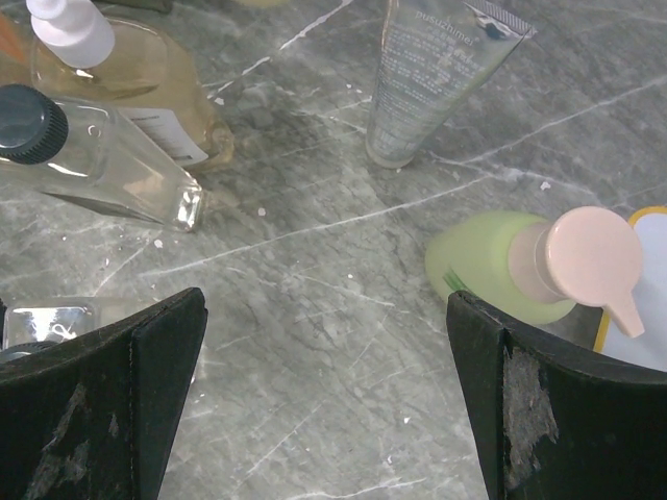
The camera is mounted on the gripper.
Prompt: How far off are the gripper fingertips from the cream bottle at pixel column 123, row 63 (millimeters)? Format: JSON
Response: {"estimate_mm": 178}

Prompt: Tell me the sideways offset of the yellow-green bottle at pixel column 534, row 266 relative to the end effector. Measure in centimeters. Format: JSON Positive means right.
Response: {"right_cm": 10.1}

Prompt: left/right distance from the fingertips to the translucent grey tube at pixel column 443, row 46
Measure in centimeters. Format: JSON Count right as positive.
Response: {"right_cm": 5.8}

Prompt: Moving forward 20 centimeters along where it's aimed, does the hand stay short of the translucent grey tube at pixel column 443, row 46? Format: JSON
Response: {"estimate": false}

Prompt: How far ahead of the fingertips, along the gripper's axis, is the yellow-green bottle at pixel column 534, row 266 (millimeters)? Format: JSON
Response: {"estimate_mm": 43}

